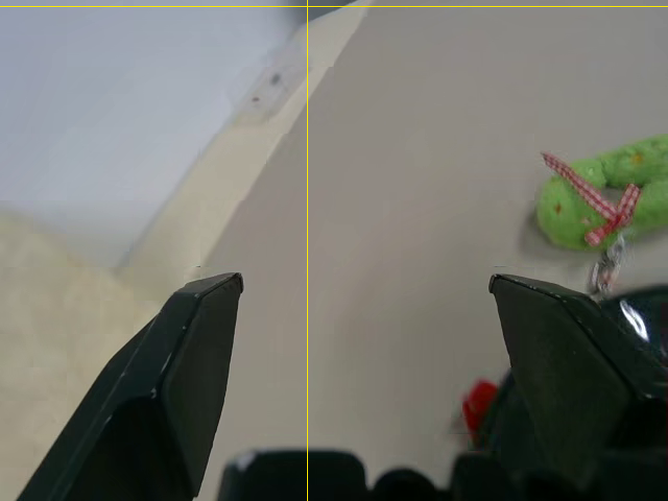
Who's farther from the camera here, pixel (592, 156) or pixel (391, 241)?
That's pixel (391, 241).

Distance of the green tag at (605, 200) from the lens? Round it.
Roughly 19 cm from the viewpoint.

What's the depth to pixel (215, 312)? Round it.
Maybe 8 cm.

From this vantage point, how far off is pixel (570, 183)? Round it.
I'd say 21 cm.

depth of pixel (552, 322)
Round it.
Around 8 cm.

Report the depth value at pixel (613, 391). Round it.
Approximately 6 cm.

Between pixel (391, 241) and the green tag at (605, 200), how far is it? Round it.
My estimate is 12 cm.

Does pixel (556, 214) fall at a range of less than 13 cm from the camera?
No

